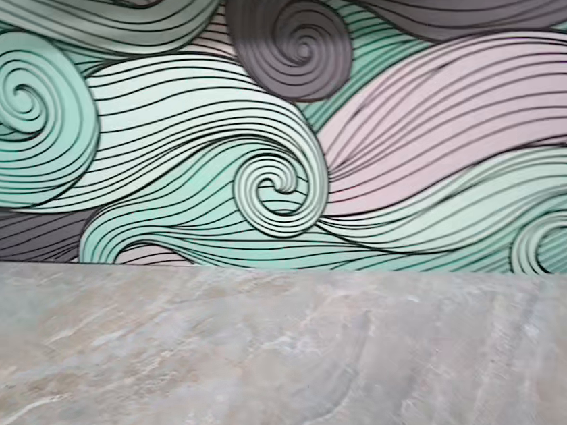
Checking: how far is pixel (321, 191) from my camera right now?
approximately 21.3 inches

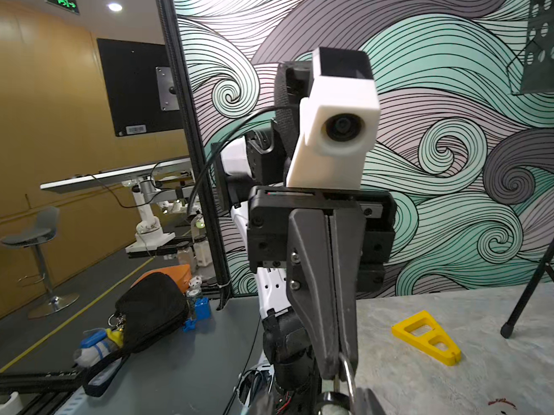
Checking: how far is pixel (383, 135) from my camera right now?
approximately 26.8 inches

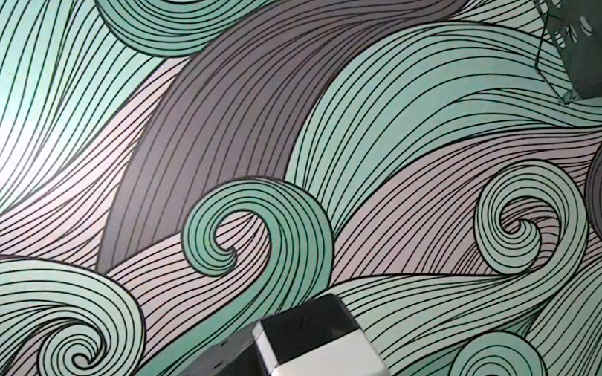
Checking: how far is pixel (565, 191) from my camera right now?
approximately 24.5 inches

